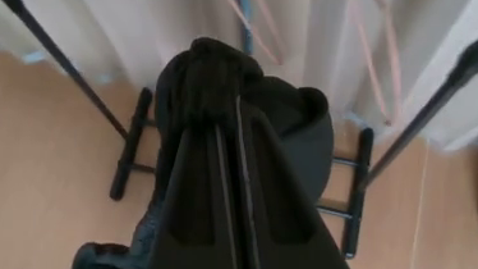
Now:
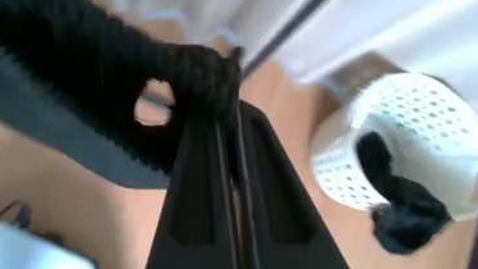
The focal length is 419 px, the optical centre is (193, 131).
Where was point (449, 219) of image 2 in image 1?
out of view
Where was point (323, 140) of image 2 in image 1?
out of view
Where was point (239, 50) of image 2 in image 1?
[368, 133]
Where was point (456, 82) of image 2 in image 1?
out of view
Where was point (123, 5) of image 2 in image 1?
hidden
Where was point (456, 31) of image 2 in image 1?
out of view
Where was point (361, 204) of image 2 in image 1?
out of view
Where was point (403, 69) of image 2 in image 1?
out of view
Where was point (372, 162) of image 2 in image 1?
out of view
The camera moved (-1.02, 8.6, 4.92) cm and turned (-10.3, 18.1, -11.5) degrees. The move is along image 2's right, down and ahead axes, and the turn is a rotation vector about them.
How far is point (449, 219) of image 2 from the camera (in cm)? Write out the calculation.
Same point in image 1: out of view, so can't triangulate
Estimated depth ≈ 103.0 cm
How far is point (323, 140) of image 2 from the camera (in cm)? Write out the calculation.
Same point in image 1: out of view, so can't triangulate
Estimated depth ≈ 125.3 cm
